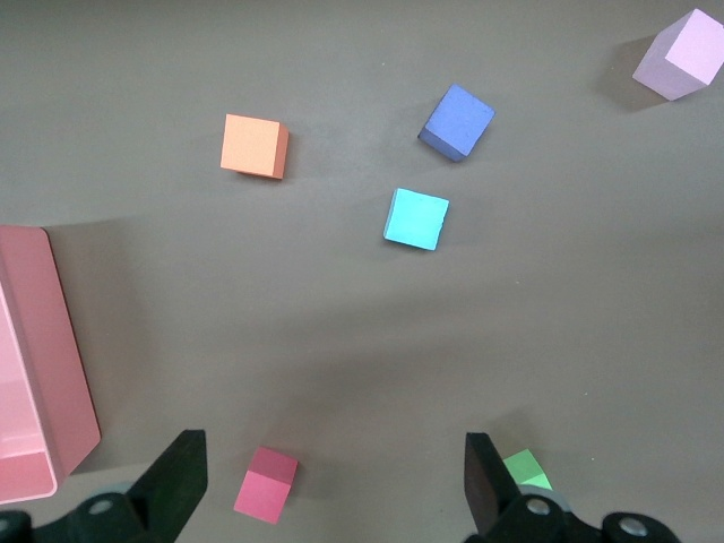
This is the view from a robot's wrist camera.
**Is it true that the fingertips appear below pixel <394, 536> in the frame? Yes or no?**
No.

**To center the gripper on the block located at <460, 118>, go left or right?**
Right!

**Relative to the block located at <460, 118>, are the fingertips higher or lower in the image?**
Lower.

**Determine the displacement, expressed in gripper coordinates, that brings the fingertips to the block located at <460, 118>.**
Right 0.115 m; up 0.208 m; forward 0.337 m.

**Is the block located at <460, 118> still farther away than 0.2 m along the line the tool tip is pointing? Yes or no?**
Yes.

